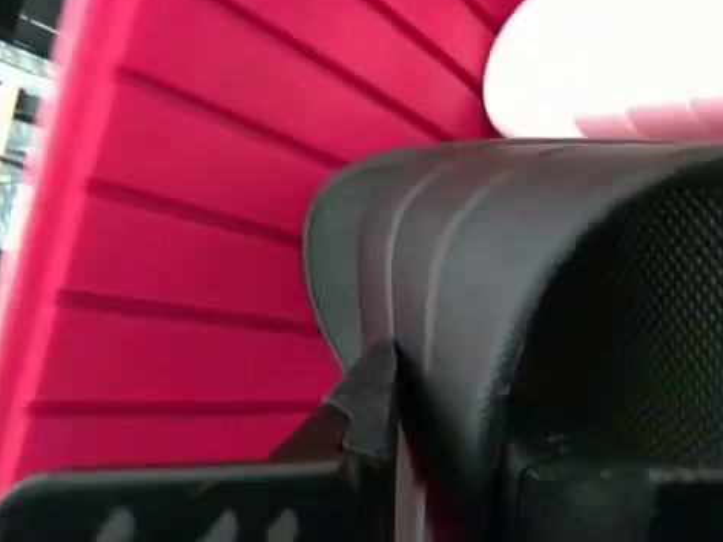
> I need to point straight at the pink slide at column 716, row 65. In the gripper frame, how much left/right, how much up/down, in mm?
Right: 94 millimetres, up: 63 millimetres
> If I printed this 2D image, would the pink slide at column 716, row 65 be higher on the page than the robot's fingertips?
Yes
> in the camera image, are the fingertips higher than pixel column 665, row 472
Yes
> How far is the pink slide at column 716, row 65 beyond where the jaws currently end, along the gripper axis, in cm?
6.5 centimetres
